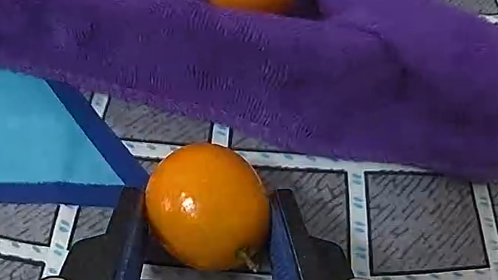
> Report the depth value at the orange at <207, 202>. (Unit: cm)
10 cm
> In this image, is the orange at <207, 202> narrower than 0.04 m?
Yes
